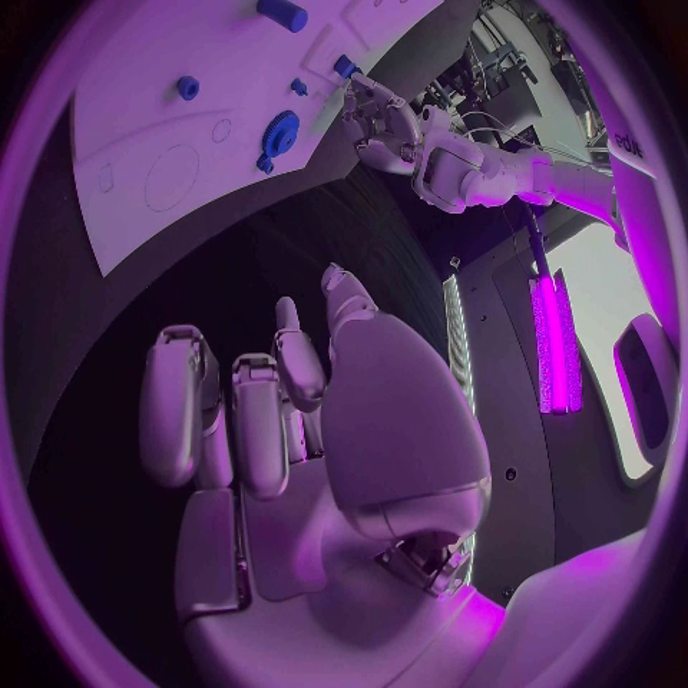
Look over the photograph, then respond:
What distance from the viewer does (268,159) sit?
222mm

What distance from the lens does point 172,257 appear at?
0.21 metres

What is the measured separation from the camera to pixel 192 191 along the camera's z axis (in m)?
0.16

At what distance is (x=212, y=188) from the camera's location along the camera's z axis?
0.19 m

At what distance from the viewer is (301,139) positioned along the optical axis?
26.3cm

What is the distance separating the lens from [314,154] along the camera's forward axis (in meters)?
0.35

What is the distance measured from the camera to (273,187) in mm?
330
